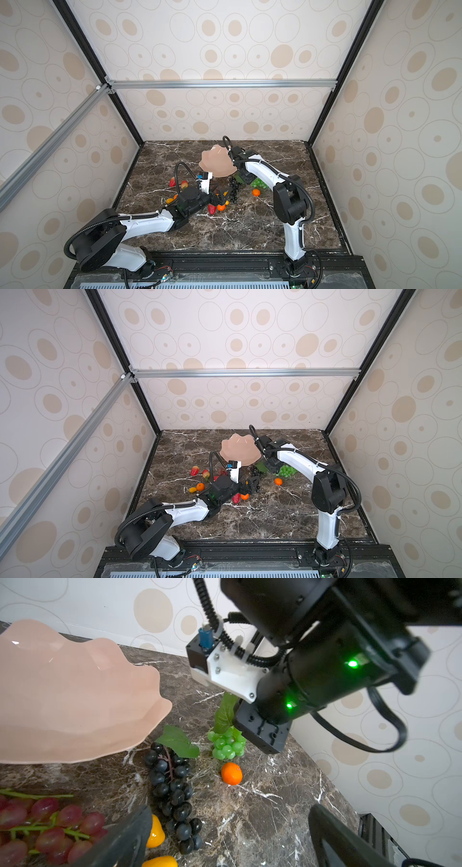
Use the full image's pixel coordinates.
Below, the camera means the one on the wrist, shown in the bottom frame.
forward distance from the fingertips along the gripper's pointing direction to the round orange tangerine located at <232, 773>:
17.2 centimeters
